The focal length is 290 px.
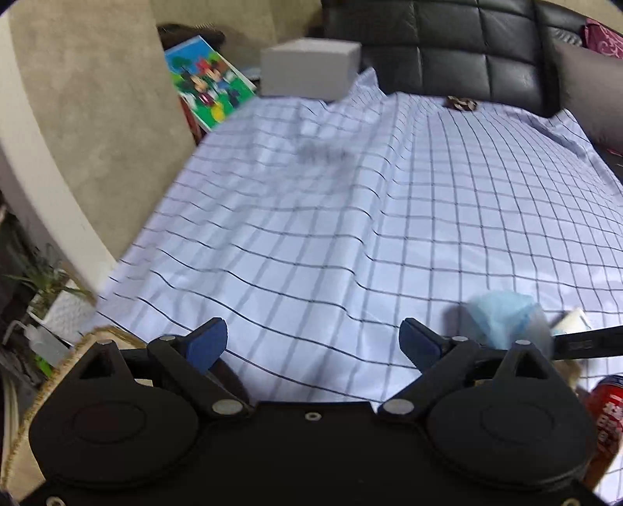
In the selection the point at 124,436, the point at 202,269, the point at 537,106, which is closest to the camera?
the point at 124,436

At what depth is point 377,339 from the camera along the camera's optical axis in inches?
10.66

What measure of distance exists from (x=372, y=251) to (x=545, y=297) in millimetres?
220

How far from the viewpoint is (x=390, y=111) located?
52.2 cm

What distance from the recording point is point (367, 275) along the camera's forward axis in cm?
31.5

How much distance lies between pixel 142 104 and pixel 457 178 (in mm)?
588

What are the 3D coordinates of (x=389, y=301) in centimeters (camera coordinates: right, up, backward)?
(7.9, -4.9, -29.5)

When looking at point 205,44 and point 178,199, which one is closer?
point 178,199

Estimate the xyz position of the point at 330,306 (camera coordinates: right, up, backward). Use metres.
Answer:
(0.015, -0.049, -0.269)

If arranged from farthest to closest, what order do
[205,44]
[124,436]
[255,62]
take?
[255,62], [205,44], [124,436]

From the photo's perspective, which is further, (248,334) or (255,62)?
(255,62)

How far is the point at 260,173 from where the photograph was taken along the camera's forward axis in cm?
50.8

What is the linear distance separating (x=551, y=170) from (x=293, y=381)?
0.564 meters

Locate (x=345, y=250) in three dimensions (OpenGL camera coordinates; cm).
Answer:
(3.3, 0.4, -30.1)

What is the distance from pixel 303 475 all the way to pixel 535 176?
0.551 m

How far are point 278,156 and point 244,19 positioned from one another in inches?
29.98

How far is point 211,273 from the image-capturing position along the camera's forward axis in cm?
31.4

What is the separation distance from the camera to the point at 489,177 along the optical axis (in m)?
0.399

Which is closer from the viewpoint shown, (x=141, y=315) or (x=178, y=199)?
(x=141, y=315)

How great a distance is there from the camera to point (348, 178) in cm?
37.4

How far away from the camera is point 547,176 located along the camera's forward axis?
388mm

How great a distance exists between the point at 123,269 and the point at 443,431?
0.516 meters

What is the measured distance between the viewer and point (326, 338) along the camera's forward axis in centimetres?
25.4
